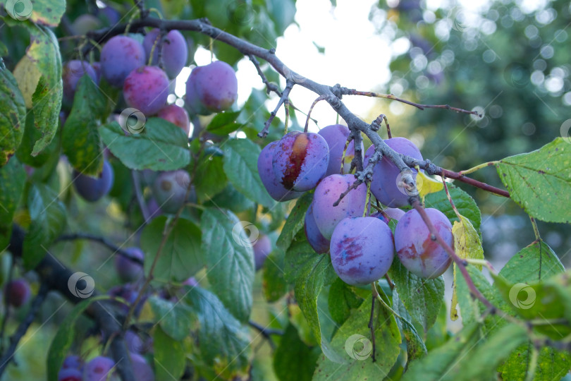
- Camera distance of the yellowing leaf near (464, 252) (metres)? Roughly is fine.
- approx. 0.40 metres
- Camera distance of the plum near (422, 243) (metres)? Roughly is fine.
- approx. 0.39 metres
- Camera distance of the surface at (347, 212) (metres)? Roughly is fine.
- approx. 0.42 metres
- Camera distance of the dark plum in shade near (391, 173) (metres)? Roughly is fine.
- approx. 0.42 metres
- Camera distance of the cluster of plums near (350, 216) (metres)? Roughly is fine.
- approx. 0.42 metres
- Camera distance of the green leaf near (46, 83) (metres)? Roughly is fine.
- approx. 0.45 metres
